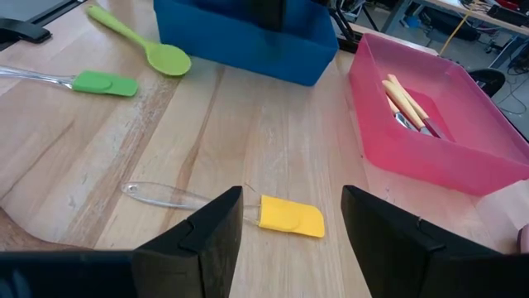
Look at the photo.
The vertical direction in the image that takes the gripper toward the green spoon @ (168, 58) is up.
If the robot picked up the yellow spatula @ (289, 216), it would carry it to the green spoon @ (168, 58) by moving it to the left in the frame.
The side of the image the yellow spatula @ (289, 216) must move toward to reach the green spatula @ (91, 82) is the left.
